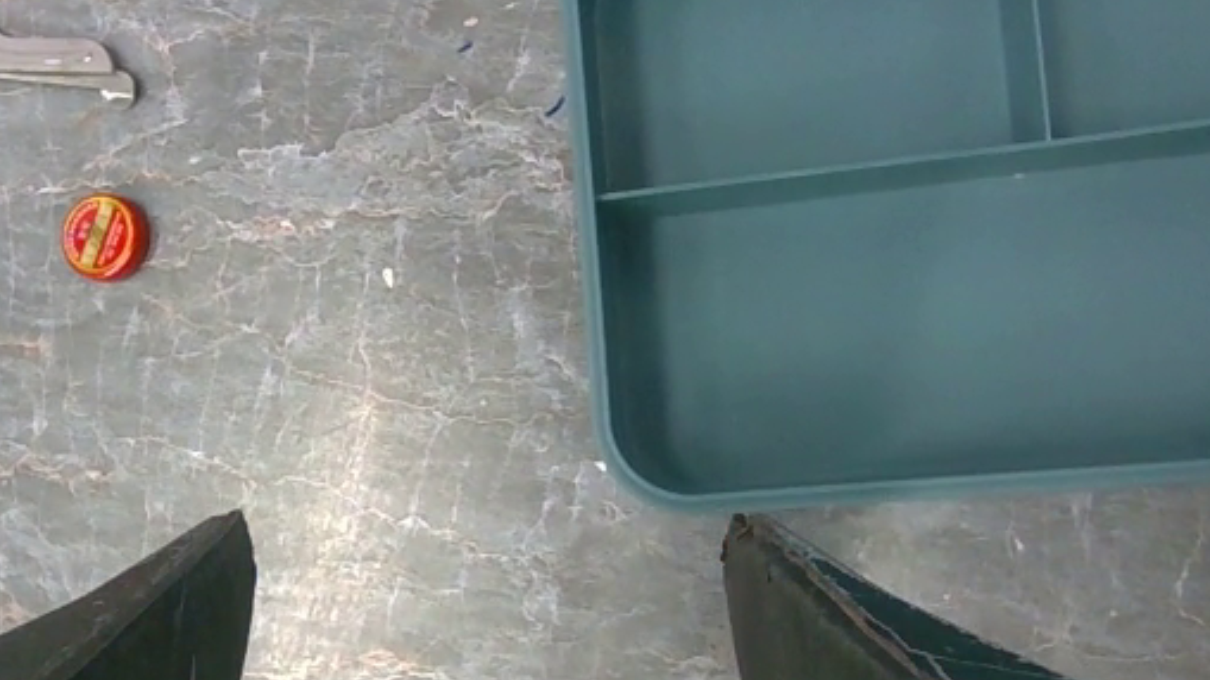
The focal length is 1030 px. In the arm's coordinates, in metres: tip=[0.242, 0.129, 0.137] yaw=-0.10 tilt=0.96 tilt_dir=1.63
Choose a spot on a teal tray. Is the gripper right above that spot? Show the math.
Teal tray: pixel (1044, 108)
Going straight down, the gripper lands at: (597, 510)
Gap right in the image ≈ 0.108 m
Gap up in the image ≈ 0.093 m
Image right, in the arm's axes = (cos(yaw), sin(yaw)) = (cos(-0.10), sin(-0.10)) = (0.995, -0.100)
Image up, in the arm's axes = (-sin(yaw), cos(yaw)) = (0.100, 0.995)
Move = gap right * image right + gap up * image up = 0.108 * (0.995, -0.100) + 0.093 * (0.100, 0.995) = (0.117, 0.082) m
Target = tip + move = (0.242, 0.129) + (0.117, 0.082) = (0.359, 0.211) m
Length of the move = sqrt(0.117^2 + 0.082^2) = 0.143 m
Lined up (within 0.02 m)? 0.143 >= 0.02, so no
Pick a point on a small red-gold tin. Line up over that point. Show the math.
Small red-gold tin: pixel (105, 236)
Going straight down, the gripper lands at: (597, 510)
Gap right in the image ≈ -0.143 m
Gap up in the image ≈ 0.080 m
Image right, in the arm's axes = (cos(yaw), sin(yaw)) = (cos(-0.10), sin(-0.10)) = (0.995, -0.100)
Image up, in the arm's axes = (-sin(yaw), cos(yaw)) = (0.100, 0.995)
Move = gap right * image right + gap up * image up = -0.143 * (0.995, -0.100) + 0.080 * (0.100, 0.995) = (-0.134, 0.094) m
Target = tip + move = (0.242, 0.129) + (-0.134, 0.094) = (0.108, 0.223) m
Length of the move = sqrt((-0.134)^2 + 0.094^2) = 0.164 m
Lined up before moving (within 0.02 m)? 0.164 >= 0.02, so no
